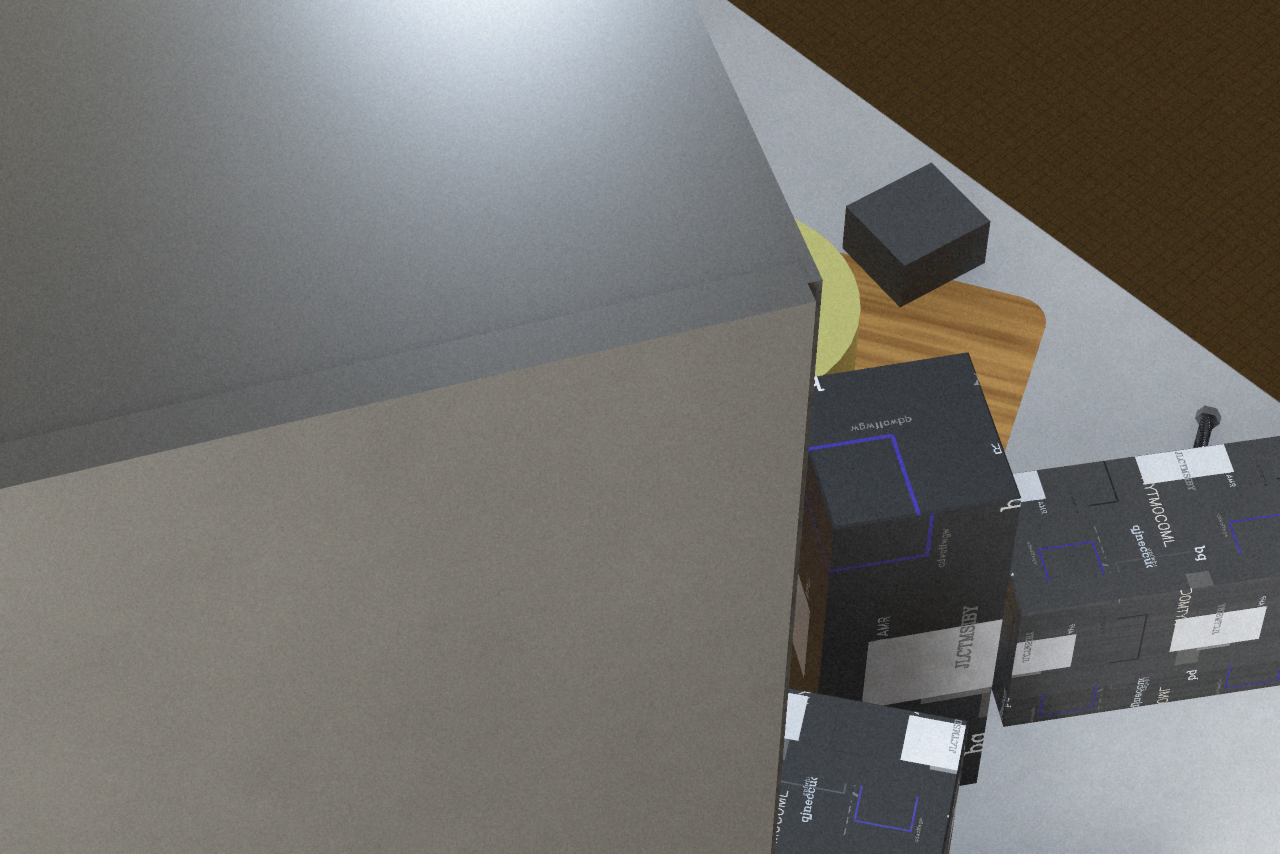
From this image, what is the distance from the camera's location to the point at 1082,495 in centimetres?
145.6

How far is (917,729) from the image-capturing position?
1231 millimetres

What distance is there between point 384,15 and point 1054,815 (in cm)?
72.1

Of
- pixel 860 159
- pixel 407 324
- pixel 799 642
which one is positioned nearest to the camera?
pixel 407 324

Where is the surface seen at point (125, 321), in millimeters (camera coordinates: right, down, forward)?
(-105, -22, 752)

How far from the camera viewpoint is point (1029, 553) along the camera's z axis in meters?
1.437

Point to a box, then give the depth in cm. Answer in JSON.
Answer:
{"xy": [905, 543], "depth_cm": 132.4}

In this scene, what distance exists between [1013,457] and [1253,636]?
0.153m

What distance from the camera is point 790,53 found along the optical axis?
1.718m

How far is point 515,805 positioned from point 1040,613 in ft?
1.912

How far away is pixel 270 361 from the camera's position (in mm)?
746

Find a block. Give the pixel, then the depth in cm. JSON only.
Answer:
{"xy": [915, 234], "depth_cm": 160.9}

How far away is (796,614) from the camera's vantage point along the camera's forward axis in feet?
4.604

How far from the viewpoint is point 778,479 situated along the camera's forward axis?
2.628 ft

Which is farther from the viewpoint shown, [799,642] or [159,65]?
[799,642]

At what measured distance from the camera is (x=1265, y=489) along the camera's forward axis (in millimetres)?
1460

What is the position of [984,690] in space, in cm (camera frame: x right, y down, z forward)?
(13.2, 10.1, 140.9)

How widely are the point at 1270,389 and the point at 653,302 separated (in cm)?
177.8
